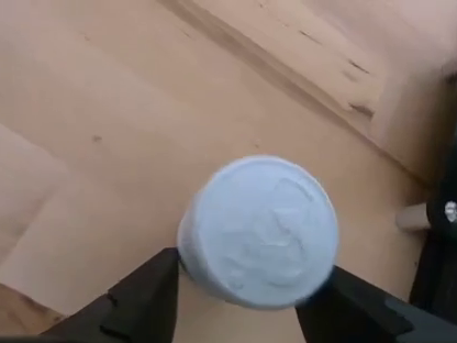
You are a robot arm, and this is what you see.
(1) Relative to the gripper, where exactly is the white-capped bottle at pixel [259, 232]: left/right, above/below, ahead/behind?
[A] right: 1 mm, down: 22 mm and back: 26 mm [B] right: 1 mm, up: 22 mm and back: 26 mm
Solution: [B]
